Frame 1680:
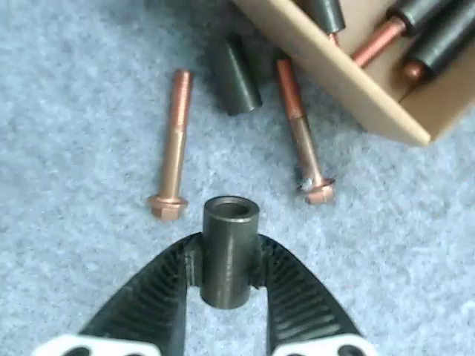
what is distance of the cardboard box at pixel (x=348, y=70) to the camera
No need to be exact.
Approximately 5 in.
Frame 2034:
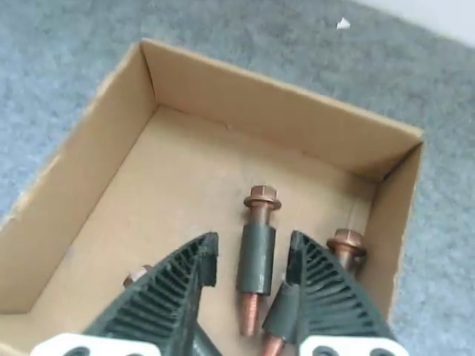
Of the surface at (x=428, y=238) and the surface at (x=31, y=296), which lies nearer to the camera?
The surface at (x=31, y=296).
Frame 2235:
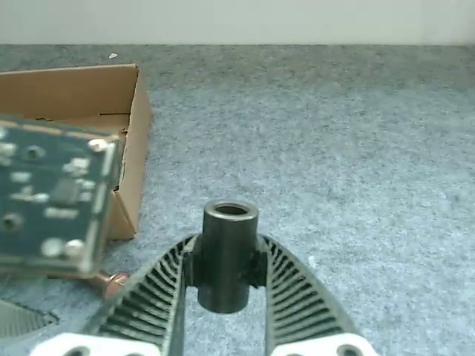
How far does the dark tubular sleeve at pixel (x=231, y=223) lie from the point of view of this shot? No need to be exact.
Approximately 4 in.
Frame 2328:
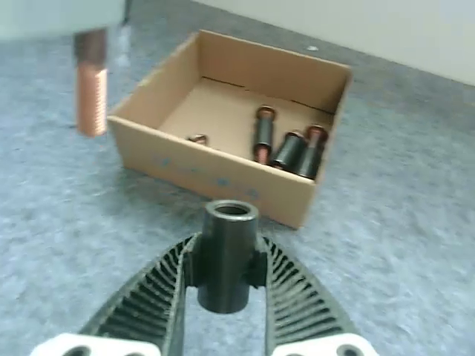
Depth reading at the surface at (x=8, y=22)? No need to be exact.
Approximately 3 in.
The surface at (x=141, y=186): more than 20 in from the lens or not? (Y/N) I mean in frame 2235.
N.
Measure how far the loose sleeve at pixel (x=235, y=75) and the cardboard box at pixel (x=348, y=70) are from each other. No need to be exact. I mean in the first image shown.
Approximately 2 in.
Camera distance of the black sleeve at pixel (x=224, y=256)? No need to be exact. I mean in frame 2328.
Approximately 4 in.
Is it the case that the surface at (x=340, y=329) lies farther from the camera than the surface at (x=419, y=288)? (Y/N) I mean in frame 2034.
N.
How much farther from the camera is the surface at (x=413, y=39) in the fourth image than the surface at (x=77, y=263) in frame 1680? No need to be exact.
8 in.
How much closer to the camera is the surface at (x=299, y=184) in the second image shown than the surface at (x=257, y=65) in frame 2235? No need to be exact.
8 in.
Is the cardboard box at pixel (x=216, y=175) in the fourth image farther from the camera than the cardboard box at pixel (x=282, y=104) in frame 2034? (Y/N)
Y.
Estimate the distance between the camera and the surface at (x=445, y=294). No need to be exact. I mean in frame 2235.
Approximately 8 in.
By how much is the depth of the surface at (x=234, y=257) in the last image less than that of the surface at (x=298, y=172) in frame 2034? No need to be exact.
4 in.
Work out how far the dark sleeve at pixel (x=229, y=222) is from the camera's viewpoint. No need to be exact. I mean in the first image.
Approximately 4 in.
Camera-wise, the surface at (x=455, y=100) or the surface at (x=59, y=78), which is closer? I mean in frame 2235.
The surface at (x=59, y=78).
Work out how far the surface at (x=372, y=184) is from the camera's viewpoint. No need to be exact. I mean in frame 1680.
Approximately 7 in.
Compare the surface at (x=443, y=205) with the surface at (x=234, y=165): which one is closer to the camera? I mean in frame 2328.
The surface at (x=234, y=165).
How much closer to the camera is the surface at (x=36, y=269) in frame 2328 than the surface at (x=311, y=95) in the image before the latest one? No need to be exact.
6 in.
